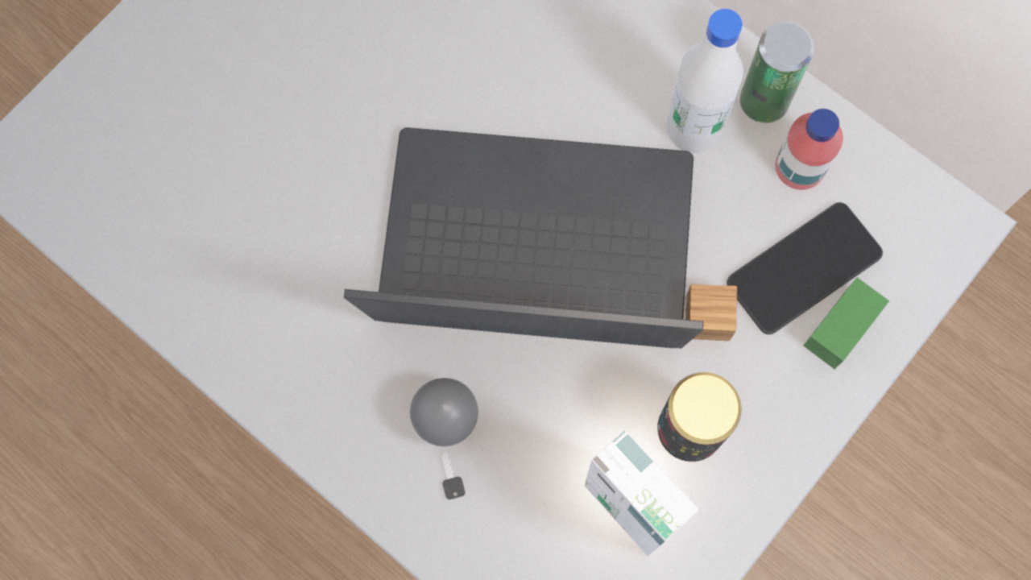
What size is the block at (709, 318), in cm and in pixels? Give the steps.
Real size ≈ 5.3 cm
Edges: (709, 339), (711, 285)
Apparent size = sqrt((711 - 709)^2 + (339 - 285)^2) = 54 px
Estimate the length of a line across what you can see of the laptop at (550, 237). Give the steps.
Real size ≈ 30.9 cm
Edges: (387, 223), (687, 250)
Apparent size = sqrt((687 - 387)^2 + (250 - 223)^2) = 301 px
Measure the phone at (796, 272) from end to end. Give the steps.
Real size ≈ 15.4 cm
Edges: (744, 309), (864, 226)
Apparent size = sqrt((864 - 744)^2 + (309 - 226)^2) = 146 px
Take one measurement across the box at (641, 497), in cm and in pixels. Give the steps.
Real size ≈ 9.1 cm
Edges: (599, 451), (673, 533)
Apparent size = sqrt((673 - 599)^2 + (533 - 451)^2) = 110 px
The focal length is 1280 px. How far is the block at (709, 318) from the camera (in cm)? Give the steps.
Distance from the camera = focal length * real size / apparent size = 1280 * 5.3 / 54 = 125.6 cm
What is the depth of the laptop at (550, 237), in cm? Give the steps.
Distance from the camera = focal length * real size / apparent size = 1280 * 30.9 / 301 = 131.4 cm
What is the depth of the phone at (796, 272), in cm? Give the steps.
Distance from the camera = focal length * real size / apparent size = 1280 * 15.4 / 146 = 135.0 cm
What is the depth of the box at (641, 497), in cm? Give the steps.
Distance from the camera = focal length * real size / apparent size = 1280 * 9.1 / 110 = 105.9 cm
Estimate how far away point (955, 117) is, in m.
1.59
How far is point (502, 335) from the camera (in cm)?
129.3
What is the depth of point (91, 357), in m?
2.06
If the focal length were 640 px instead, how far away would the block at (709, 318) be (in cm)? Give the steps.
Distance from the camera = focal length * real size / apparent size = 640 * 5.3 / 54 = 62.8 cm
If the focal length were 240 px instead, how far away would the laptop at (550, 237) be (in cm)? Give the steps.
Distance from the camera = focal length * real size / apparent size = 240 * 30.9 / 301 = 24.6 cm
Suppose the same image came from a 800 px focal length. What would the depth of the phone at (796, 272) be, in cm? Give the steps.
Distance from the camera = focal length * real size / apparent size = 800 * 15.4 / 146 = 84.4 cm
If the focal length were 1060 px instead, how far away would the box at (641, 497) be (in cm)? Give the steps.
Distance from the camera = focal length * real size / apparent size = 1060 * 9.1 / 110 = 87.7 cm
